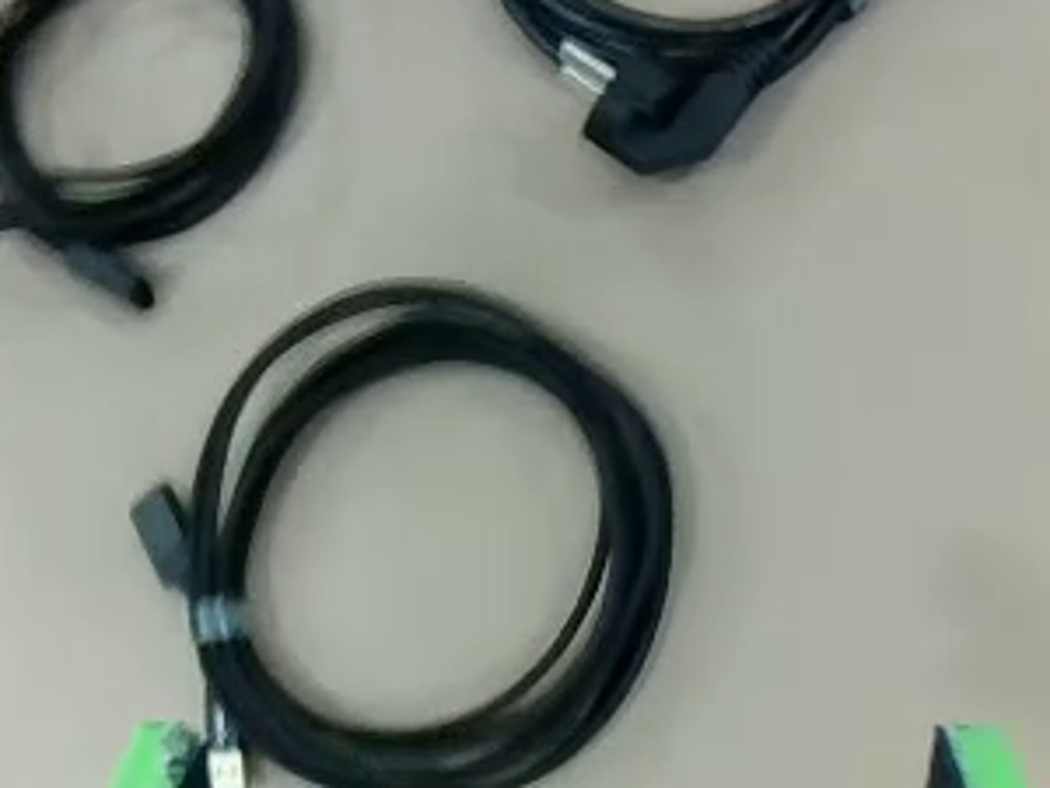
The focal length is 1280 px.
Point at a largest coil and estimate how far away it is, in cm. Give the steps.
Location: (635, 530)
Opposite edges: (259, 758), (579, 350)
Apparent span = √((579 − 259)² + (758 − 350)²) = 519 px
Real span ≈ 15.6 cm
Depth = focal length × real span / apparent span = 1280 × 15.6 / 519 = 38.5 cm
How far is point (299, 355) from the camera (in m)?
0.41
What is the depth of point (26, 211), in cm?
42.4
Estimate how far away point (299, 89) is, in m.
0.43
